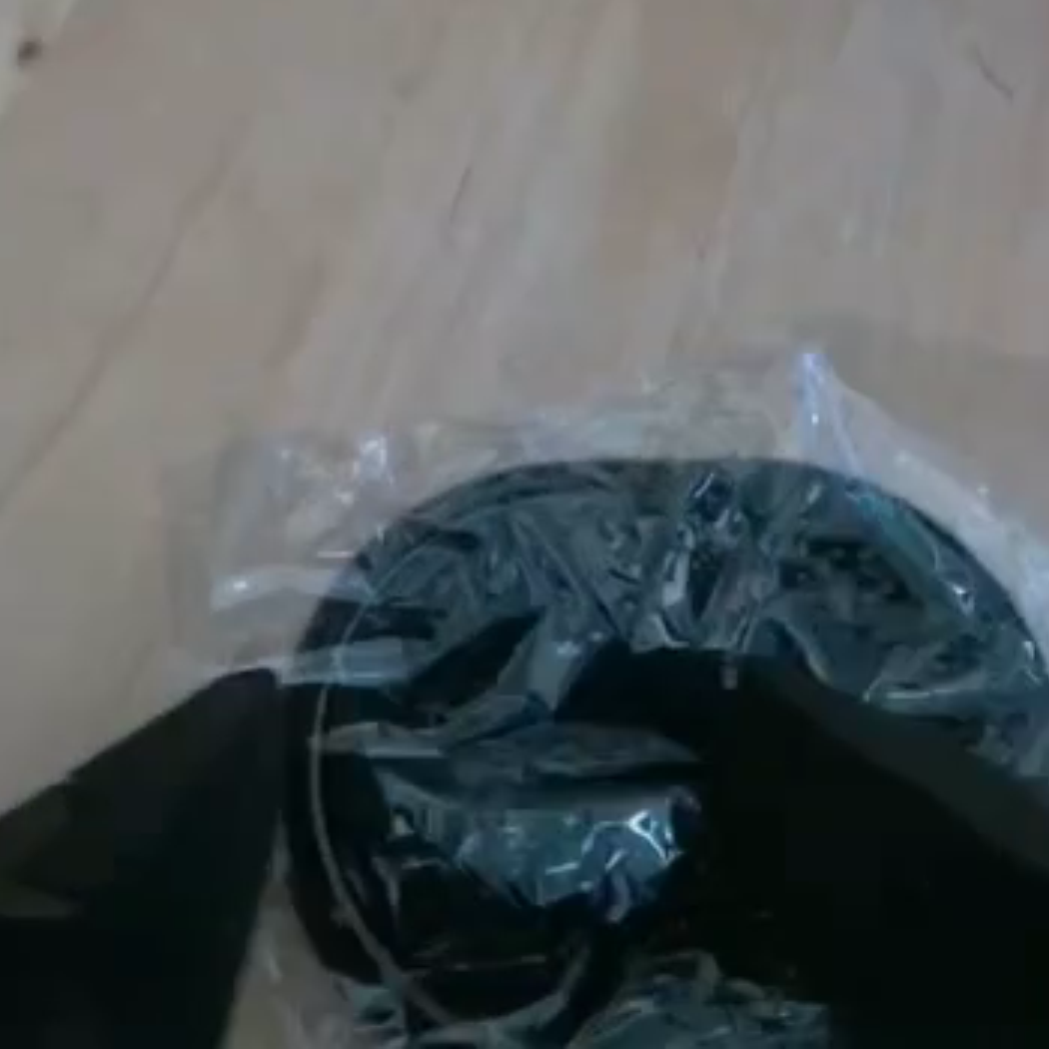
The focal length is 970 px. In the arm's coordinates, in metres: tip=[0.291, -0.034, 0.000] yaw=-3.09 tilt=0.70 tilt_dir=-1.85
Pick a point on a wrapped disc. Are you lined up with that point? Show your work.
Wrapped disc: pixel (687, 753)
Spot straight below the gripper: (499, 688)
Gap right in the image ≈ 0.017 m
Gap up in the image ≈ -0.007 m
Image right, in the arm's axes = (cos(yaw), sin(yaw)) = (cos(-3.09), sin(-3.09)) = (-0.999, -0.052)
Image up, in the arm's axes = (-sin(yaw), cos(yaw)) = (0.052, -0.999)
Move = gap right × image right + gap up × image up = 0.017 × (-0.999, -0.052) + (-0.007) × (0.052, -0.999) = (-0.017, 0.006) m
New position = tip + move = (0.291, -0.034) + (-0.017, 0.006) = (0.274, -0.028) m
Length of the move = √((-0.017)² + 0.006²) = 0.018 m
Lined up (within 0.02 m)? 0.018 < 0.02, so yes
